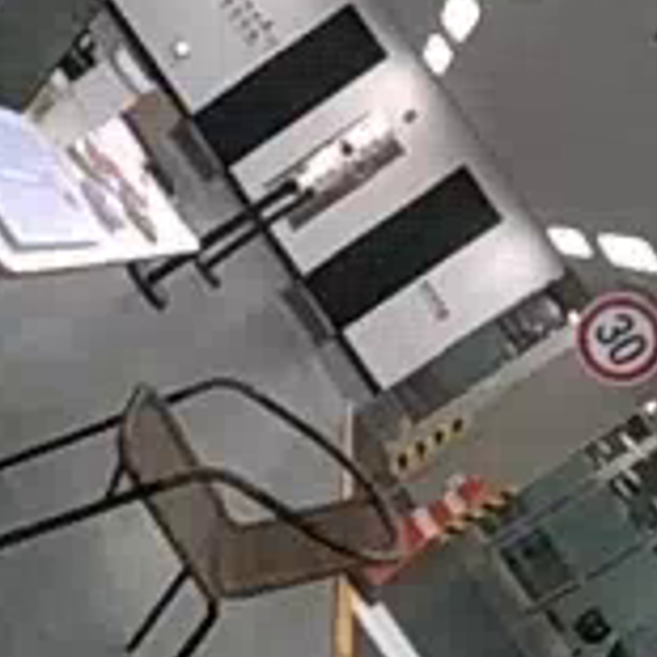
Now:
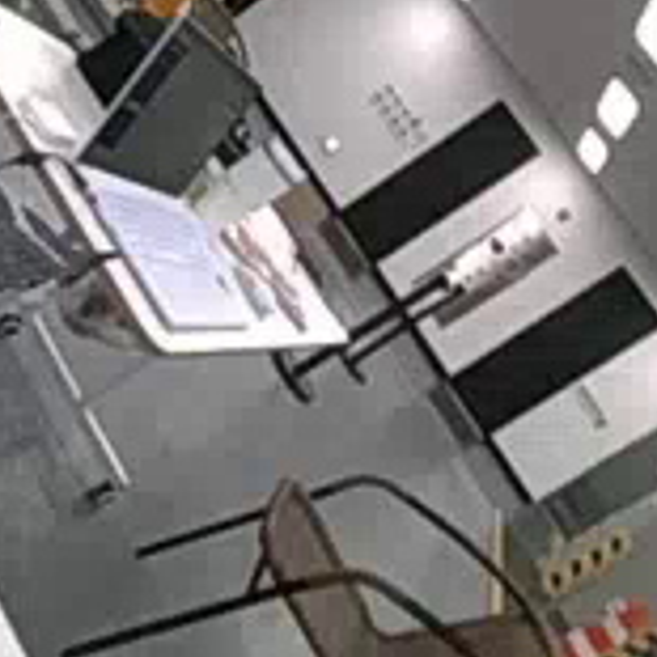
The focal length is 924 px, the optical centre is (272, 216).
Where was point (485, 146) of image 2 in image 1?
[334, 49]
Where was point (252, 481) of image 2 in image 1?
[108, 387]
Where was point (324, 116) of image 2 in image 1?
[173, 19]
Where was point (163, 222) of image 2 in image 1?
[7, 139]
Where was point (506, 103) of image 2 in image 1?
[355, 7]
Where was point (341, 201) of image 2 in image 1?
[193, 105]
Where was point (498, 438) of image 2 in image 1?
[348, 334]
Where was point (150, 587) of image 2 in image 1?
[9, 498]
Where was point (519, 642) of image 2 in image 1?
[364, 523]
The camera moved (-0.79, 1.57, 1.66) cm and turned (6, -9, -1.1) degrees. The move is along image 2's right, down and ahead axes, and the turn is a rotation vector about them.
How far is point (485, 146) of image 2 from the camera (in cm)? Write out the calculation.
In image 1: (334, 49)
Lens distortion: small
With the camera's turn undone = (334, 49) rotated by (-6, 9, 1.1) degrees = (483, 148)
Parallax in x = 483 - 485 = -2 px, too small to triangulate
Depth ~ 868.2 cm
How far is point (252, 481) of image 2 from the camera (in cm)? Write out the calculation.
In image 1: (108, 387)
Lens distortion: small
With the camera's turn undone = (108, 387) rotated by (-6, 9, 1.1) degrees = (249, 484)
Parallax in x = 249 - 252 = -3 px, too small to triangulate
Depth ~ 322.2 cm
